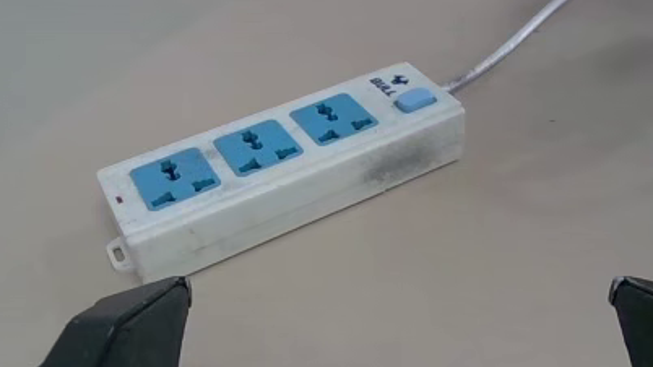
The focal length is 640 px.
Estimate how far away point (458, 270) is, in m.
0.28
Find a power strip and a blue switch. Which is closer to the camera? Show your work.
Power strip: at (198, 200), depth ≈ 27.8 cm
Blue switch: at (415, 99), depth ≈ 31.6 cm
Comparison: 27.8 < 31.6
Answer: power strip
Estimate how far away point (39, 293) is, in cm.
28.0
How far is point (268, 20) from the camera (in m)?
0.44
